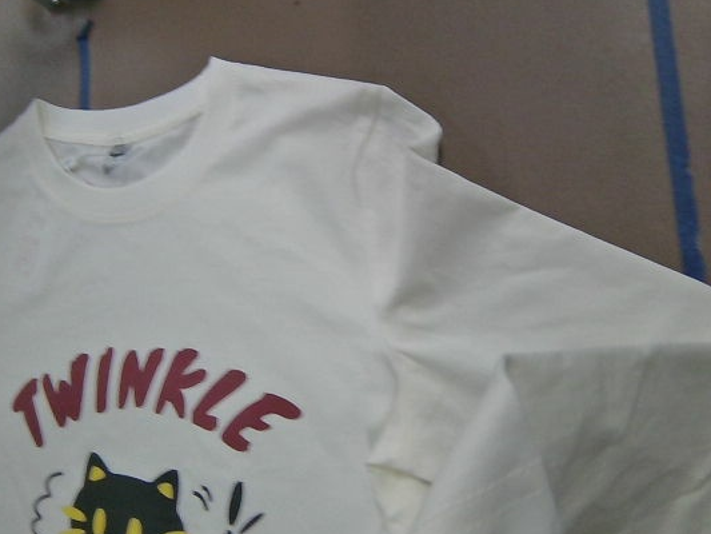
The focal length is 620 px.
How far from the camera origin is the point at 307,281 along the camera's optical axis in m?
0.39

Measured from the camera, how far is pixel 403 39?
15.07 inches

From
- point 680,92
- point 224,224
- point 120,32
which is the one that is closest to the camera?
point 680,92

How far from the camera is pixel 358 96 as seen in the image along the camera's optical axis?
390mm

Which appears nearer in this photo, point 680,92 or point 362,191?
point 680,92

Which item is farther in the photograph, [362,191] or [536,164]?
[362,191]

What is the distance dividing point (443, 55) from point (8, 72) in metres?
0.37

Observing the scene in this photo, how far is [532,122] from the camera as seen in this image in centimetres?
34.8

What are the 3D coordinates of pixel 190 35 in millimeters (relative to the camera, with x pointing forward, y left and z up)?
(444, 120, 168)

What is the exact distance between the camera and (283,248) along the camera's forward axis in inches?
15.69

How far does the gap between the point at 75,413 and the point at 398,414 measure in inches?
9.41

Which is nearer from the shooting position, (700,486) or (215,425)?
(700,486)

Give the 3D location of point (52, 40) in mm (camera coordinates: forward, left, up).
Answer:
(493, 244, 183)

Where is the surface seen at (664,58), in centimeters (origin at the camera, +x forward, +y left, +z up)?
(32.6, -16.4, 11.1)

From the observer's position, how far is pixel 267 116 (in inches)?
16.28

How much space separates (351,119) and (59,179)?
0.24 m

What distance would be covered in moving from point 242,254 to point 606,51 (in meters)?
0.25

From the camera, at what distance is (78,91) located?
47.8 centimetres

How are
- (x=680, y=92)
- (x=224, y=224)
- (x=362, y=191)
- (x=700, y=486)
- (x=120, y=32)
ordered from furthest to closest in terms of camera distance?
(x=120, y=32) → (x=224, y=224) → (x=362, y=191) → (x=680, y=92) → (x=700, y=486)

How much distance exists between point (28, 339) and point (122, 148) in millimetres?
161

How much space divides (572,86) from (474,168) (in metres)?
0.07

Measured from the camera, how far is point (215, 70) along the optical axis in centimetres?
43.3

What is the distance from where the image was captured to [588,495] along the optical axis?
262mm
